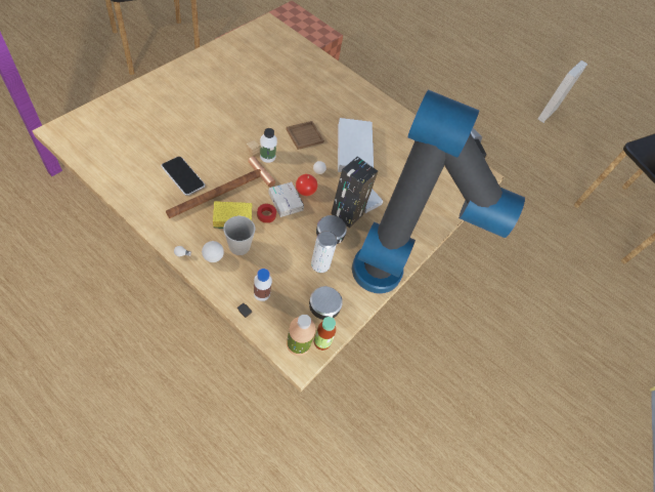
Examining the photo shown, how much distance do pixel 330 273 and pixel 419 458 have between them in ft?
3.206

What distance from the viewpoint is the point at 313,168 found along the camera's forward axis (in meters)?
1.565

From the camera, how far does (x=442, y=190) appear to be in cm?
162.1

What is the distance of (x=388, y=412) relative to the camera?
2.017 meters

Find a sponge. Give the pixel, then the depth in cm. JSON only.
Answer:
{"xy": [229, 211], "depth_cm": 141.5}

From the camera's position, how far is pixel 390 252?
126.8cm

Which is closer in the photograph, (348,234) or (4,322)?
(348,234)

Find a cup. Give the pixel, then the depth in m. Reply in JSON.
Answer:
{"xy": [238, 232], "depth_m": 1.393}

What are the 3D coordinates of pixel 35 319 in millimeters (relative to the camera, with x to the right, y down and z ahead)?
(-1160, 291, 2014)

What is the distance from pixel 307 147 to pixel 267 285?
0.566 meters

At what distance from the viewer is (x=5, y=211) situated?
2251mm

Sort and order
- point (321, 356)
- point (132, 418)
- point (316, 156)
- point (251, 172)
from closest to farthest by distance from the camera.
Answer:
1. point (321, 356)
2. point (251, 172)
3. point (316, 156)
4. point (132, 418)

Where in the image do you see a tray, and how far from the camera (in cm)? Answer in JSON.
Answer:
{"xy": [305, 134], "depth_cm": 166.0}

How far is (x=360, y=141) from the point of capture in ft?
5.364

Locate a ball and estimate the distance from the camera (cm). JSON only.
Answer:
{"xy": [212, 251], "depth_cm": 132.0}

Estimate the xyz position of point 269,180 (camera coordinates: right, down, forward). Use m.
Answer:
(-0.172, -0.193, 1.508)

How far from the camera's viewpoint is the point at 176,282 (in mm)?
2187

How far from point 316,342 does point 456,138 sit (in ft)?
1.918

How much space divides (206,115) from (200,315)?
2.847 ft

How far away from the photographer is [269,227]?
1.450 metres

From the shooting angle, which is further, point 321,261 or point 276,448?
point 276,448
